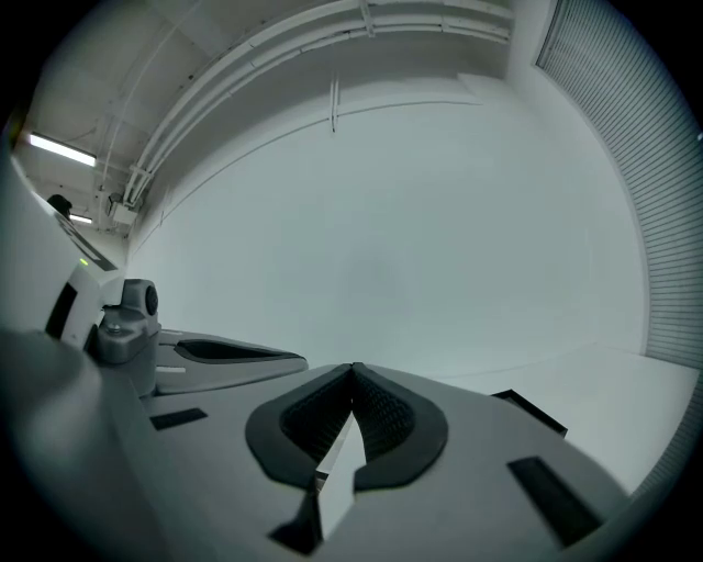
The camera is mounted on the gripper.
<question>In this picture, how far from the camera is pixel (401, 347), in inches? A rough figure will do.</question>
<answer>22 in</answer>
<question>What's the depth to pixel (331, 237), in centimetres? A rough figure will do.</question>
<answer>67 cm</answer>
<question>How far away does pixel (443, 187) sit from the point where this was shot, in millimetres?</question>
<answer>558 mm</answer>
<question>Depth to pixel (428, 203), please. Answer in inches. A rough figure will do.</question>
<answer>22 in</answer>
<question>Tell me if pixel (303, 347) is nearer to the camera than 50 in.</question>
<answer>Yes</answer>
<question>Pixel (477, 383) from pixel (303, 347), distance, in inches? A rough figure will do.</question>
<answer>28 in</answer>
